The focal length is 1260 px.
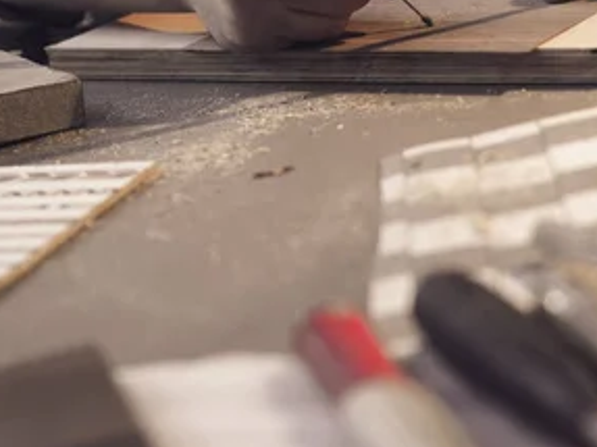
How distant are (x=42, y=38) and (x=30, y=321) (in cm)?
62

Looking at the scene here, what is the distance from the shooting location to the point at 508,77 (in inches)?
30.4

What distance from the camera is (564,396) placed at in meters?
0.36

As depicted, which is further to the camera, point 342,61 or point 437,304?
point 342,61

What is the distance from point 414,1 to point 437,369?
57cm

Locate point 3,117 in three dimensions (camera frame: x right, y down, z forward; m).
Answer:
(-0.18, -0.06, 0.78)

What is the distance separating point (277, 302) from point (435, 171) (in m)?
0.12

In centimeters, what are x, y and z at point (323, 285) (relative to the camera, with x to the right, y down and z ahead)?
(1, 3, 53)

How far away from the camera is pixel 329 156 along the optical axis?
2.25ft

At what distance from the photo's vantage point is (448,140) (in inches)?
25.5

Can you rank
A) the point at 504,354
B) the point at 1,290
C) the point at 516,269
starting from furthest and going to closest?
the point at 1,290
the point at 516,269
the point at 504,354

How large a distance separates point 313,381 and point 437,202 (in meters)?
0.16

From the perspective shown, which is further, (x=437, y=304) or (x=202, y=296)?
(x=202, y=296)

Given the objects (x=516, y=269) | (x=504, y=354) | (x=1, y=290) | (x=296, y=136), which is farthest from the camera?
(x=296, y=136)

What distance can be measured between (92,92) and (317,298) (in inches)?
17.3

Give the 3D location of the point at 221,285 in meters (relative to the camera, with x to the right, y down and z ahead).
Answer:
(-0.03, 0.03, 0.54)

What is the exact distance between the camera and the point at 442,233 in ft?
1.73

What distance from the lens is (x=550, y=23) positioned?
32.2 inches

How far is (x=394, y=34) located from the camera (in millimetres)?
862

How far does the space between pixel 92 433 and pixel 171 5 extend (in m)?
0.67

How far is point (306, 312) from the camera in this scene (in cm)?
50

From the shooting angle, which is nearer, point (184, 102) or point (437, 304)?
point (437, 304)

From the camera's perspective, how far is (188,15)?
1022mm
